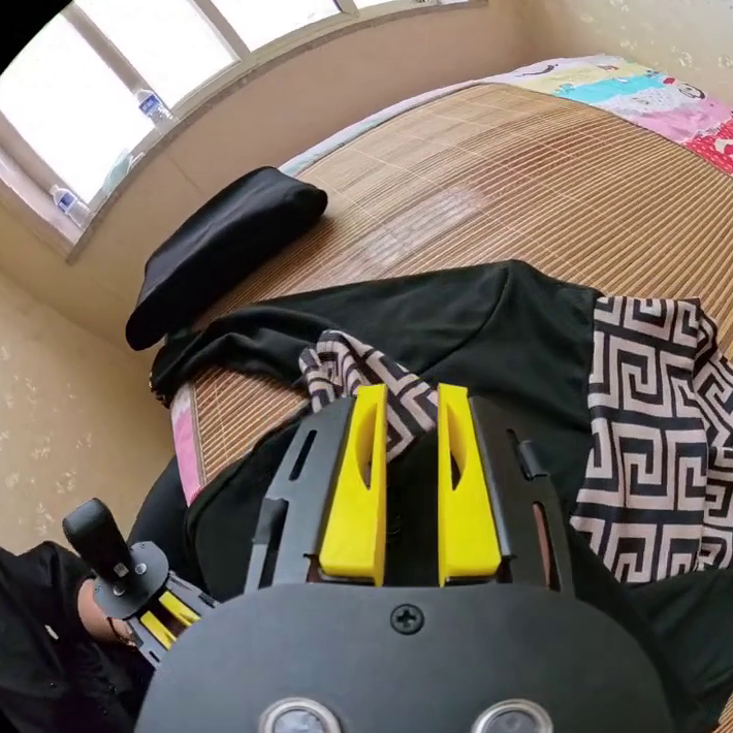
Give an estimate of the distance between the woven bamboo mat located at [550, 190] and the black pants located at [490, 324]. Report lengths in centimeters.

20 cm

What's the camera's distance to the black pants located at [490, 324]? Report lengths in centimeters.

18 cm

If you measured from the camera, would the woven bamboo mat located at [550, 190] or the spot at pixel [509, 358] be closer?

the spot at pixel [509, 358]

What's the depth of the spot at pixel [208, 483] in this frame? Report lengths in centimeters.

23 cm

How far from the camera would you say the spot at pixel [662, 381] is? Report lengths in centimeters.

11 cm

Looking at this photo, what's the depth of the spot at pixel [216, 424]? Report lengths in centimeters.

27 cm

